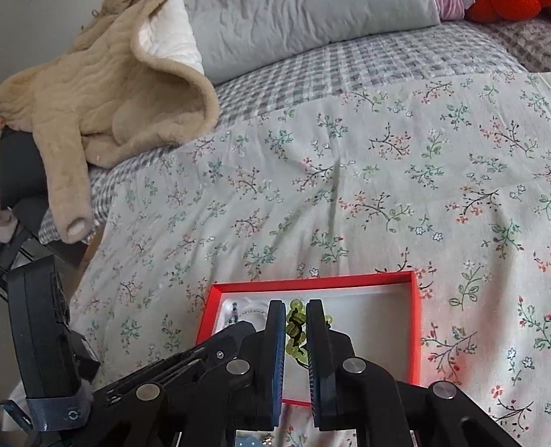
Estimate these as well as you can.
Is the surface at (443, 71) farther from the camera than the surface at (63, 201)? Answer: nope
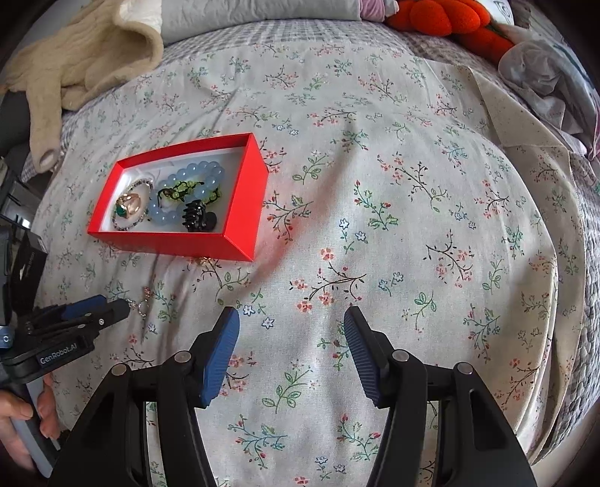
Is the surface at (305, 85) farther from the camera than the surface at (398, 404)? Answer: yep
